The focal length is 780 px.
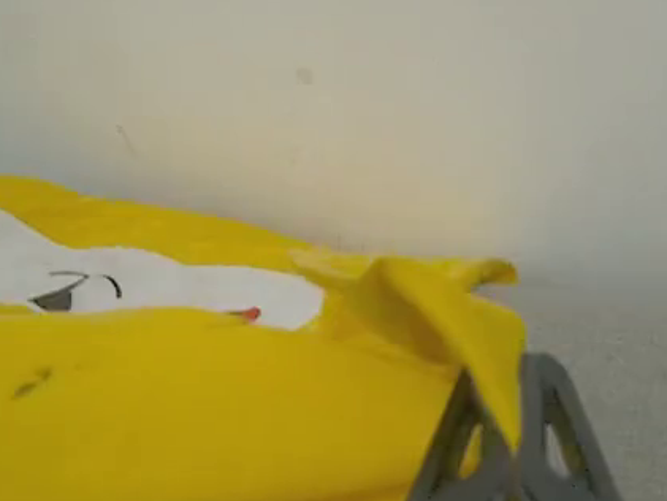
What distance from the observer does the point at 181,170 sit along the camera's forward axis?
0.50 meters

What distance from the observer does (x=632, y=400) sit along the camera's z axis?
287 millimetres

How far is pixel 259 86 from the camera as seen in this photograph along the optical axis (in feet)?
1.49

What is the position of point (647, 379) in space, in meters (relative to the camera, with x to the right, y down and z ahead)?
(0.126, 0.051, 0.298)

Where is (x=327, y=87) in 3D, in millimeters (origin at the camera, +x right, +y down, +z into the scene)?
(-1, -85, 440)

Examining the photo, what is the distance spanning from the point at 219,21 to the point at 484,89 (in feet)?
0.47

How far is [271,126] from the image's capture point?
0.47 metres

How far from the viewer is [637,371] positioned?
0.30 m

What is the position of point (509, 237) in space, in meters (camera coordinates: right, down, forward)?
(0.100, -0.009, 0.442)

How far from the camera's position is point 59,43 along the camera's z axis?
19.24 inches

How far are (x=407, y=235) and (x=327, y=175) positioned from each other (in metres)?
0.06

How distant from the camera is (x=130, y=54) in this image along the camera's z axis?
0.47 m

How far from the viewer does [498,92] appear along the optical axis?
0.40 meters

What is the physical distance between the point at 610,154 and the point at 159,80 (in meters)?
0.25

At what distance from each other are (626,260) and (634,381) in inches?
5.40

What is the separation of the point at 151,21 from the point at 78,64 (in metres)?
0.06

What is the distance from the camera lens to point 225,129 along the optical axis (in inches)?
18.81
